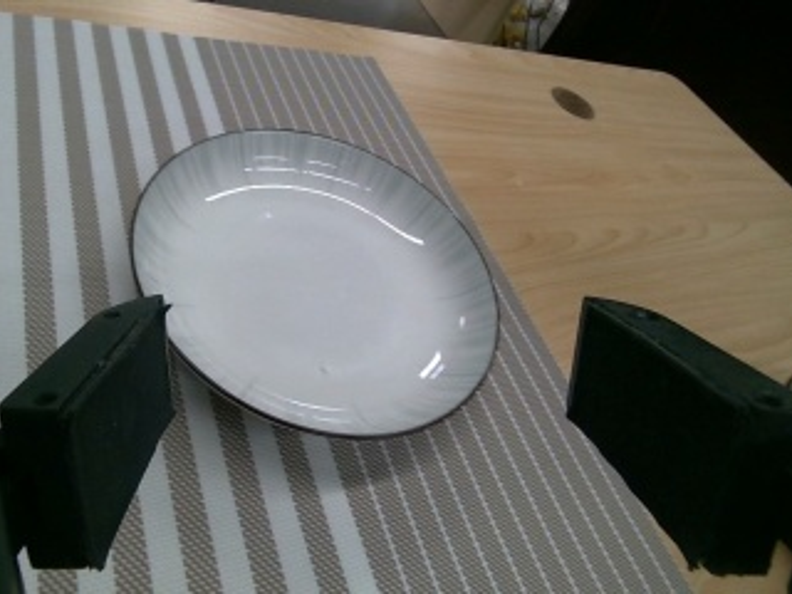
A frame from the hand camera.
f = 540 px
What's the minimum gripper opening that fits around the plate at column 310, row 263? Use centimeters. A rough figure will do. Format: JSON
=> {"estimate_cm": 17}
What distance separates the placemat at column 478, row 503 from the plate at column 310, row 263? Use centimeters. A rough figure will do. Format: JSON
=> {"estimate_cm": 14}
